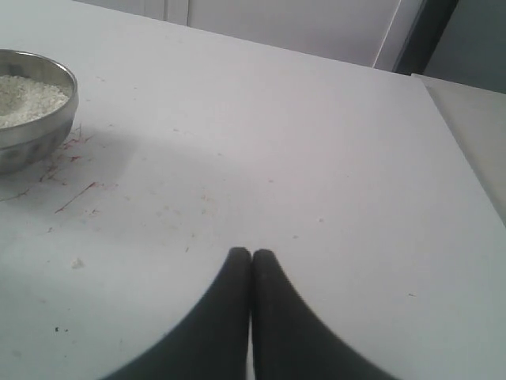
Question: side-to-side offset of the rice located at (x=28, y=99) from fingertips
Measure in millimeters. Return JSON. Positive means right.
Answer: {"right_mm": -196}

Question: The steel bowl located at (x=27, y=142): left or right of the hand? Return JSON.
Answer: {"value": "left"}

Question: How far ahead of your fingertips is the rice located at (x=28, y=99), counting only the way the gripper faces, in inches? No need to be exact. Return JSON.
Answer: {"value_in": 10}

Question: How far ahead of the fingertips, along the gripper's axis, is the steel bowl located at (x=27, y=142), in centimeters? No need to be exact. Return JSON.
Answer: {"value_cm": 20}

